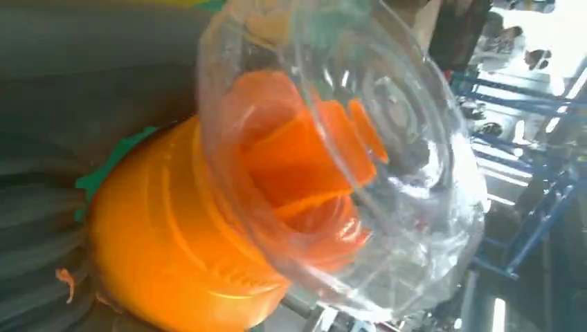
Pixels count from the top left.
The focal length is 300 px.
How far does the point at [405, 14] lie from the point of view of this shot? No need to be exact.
Roughly 70 cm
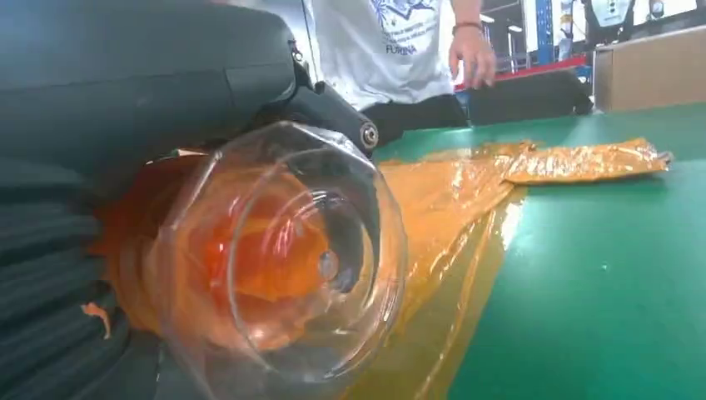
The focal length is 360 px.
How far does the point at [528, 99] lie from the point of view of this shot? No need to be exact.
Roughly 74 cm
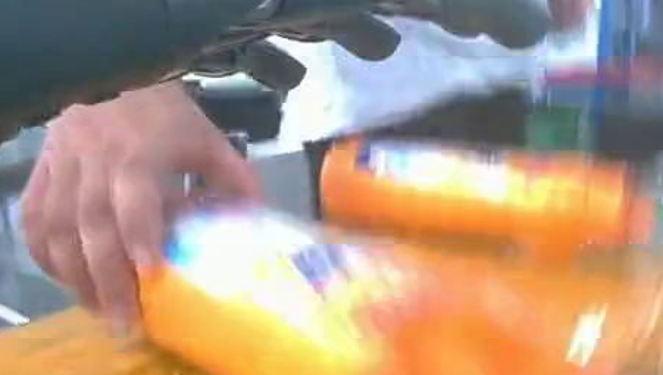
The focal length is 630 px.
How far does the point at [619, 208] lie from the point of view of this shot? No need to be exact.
Roughly 42 cm
